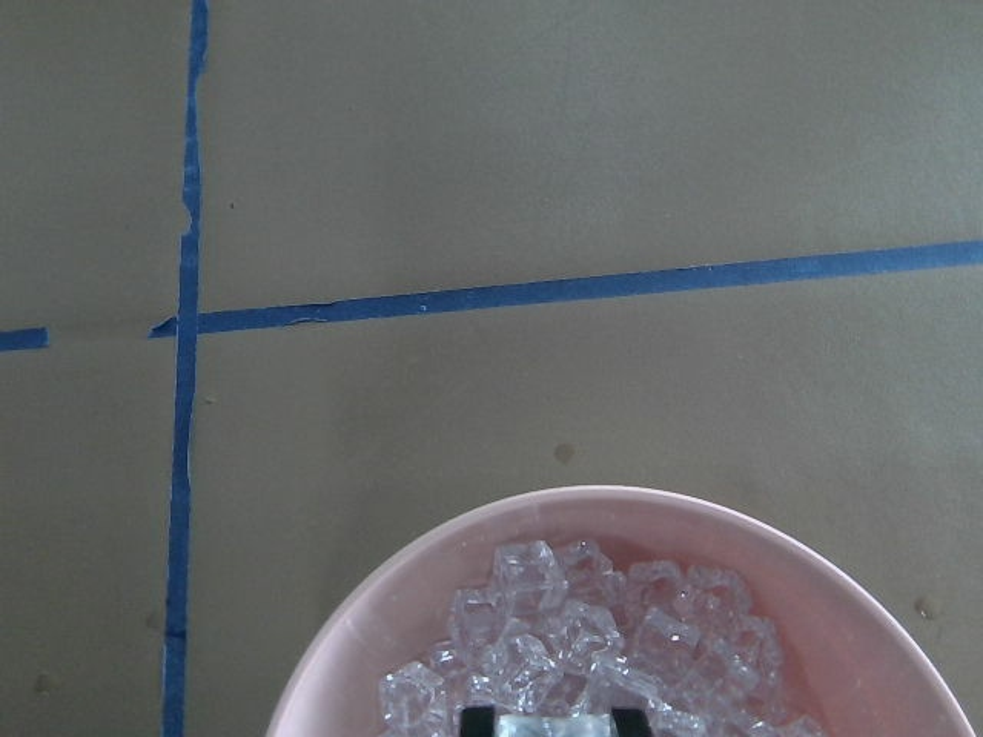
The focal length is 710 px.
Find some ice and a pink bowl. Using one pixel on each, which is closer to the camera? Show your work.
Ice: at (530, 582), depth: about 25.3 cm
Pink bowl: at (862, 676), depth: about 21.2 cm
Depths: 21.2 < 25.3
Closer: pink bowl
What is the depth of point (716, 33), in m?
0.34
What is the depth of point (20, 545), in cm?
32.7
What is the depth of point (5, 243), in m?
0.36
